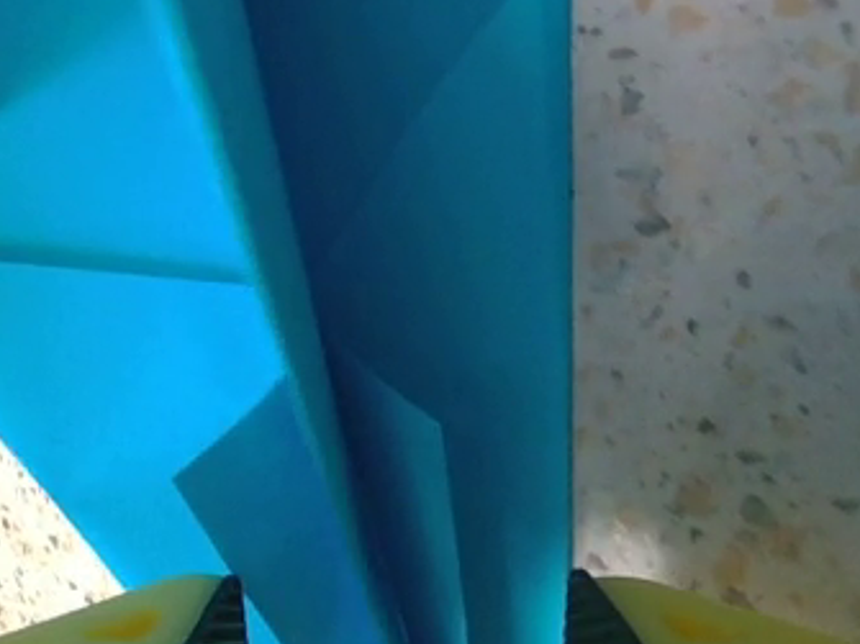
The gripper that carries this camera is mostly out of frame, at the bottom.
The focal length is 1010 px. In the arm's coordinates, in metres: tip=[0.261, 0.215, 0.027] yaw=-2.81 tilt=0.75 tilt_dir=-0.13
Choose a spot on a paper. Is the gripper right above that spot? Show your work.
Paper: pixel (337, 88)
Spot straight below the gripper: (512, 557)
Error right in the image ≈ -0.021 m
Error up in the image ≈ 0.050 m
Image right, in the arm's axes = (cos(yaw), sin(yaw)) = (cos(-2.81), sin(-2.81)) = (-0.946, -0.326)
Image up, in the arm's axes = (-sin(yaw), cos(yaw)) = (0.326, -0.946)
Move = error right · image right + error up · image up = -0.021 · (-0.946, -0.326) + 0.050 · (0.326, -0.946) = (0.036, -0.040) m
Target = tip + move = (0.261, 0.215) + (0.036, -0.040) = (0.297, 0.175) m
Distance to move = √(0.036² + (-0.040)²) = 0.054 m
Lined up (within 0.02 m)? 0.054 ≥ 0.02, so no
